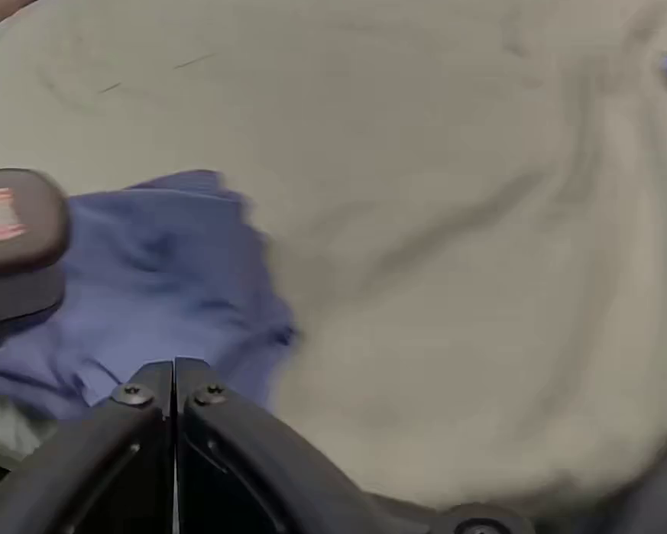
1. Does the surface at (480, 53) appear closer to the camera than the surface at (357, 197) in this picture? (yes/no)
No
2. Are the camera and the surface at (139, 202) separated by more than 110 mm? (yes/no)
Yes
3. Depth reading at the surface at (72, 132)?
369 mm
